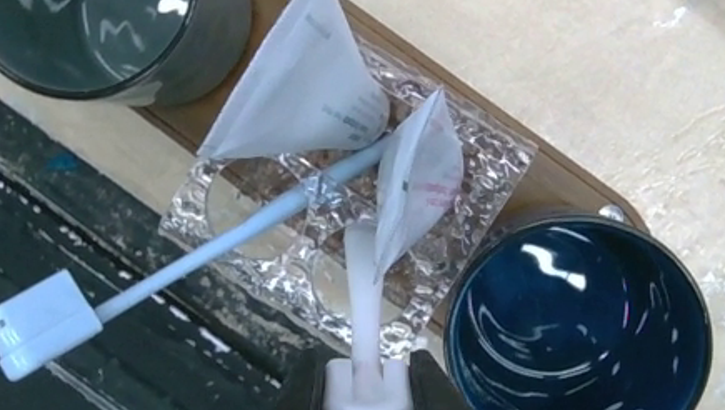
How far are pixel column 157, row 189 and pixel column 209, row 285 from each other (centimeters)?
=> Just about 5.6 centimeters.
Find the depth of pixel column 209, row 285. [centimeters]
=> Pixel column 209, row 285 sits about 37.9 centimeters away.
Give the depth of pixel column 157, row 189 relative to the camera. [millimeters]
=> Somewhere near 374 millimeters.
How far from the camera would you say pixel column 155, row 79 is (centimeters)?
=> Looks like 26.0 centimeters.
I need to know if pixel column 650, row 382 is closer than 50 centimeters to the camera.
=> Yes
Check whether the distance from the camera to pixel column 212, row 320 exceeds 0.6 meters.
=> No
